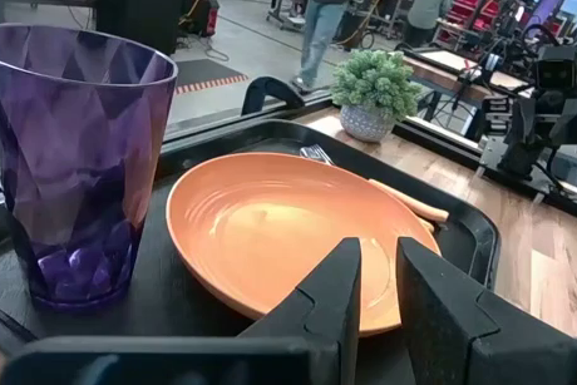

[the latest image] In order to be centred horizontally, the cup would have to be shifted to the right.
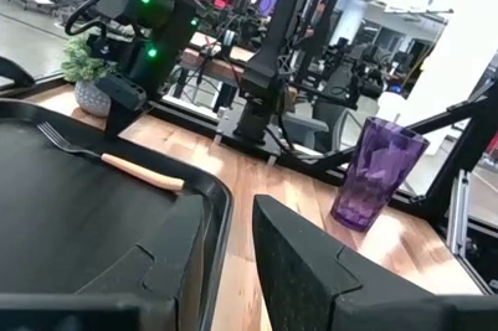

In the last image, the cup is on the right.
